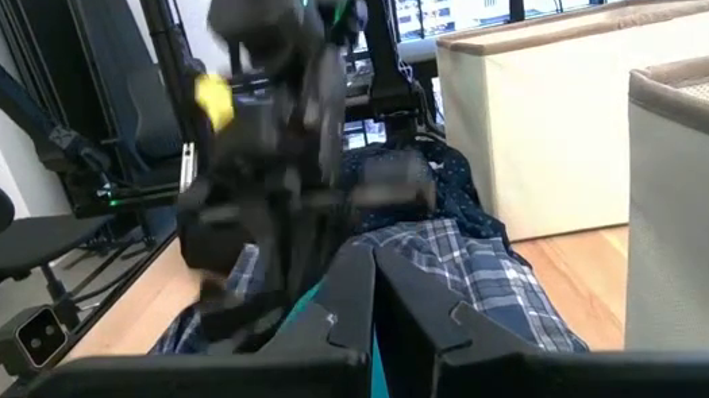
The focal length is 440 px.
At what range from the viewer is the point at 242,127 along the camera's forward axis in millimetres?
266

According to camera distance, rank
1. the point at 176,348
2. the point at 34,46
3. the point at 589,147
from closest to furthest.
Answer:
the point at 176,348 → the point at 589,147 → the point at 34,46

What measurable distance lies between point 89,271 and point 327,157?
273.0 centimetres

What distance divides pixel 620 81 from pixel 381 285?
41.8 centimetres

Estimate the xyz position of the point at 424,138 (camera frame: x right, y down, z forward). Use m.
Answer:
(0.120, -0.105, 0.760)

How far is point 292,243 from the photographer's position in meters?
0.279

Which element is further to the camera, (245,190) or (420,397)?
(245,190)

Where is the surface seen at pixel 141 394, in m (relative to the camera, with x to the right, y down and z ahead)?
(-0.017, 0.016, 0.035)

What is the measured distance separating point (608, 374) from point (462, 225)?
39.7cm

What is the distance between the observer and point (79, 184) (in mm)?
840

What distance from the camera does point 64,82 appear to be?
2254 mm

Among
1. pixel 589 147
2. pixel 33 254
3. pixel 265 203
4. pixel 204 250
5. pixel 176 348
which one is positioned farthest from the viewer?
pixel 33 254

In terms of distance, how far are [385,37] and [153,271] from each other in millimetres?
476

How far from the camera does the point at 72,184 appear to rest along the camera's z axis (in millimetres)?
840

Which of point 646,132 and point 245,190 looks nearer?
point 646,132

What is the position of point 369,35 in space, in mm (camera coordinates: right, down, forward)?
(23, -252, 672)

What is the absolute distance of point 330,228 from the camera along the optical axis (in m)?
0.300

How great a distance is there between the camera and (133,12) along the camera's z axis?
8.867 ft

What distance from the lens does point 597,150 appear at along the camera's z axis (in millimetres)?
433

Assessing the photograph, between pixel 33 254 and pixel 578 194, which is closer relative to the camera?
pixel 578 194

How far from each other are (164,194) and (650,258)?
831 mm

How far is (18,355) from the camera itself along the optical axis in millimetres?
381

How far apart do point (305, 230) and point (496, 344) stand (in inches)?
8.88
